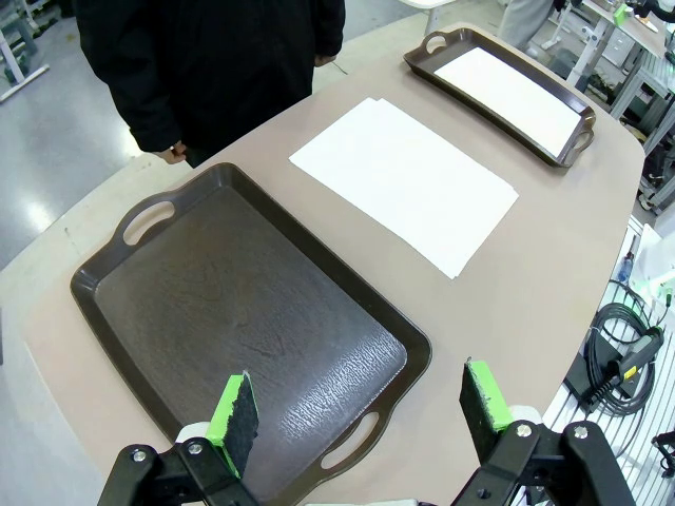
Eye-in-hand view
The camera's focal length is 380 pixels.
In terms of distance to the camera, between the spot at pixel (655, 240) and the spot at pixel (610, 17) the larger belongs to the spot at pixel (610, 17).
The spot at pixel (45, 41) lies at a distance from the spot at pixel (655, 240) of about 415.0 centimetres.
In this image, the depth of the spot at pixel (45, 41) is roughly 224.0 centimetres.
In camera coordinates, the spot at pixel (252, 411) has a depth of 13.3 centimetres.
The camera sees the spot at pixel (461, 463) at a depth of 38.4 centimetres.
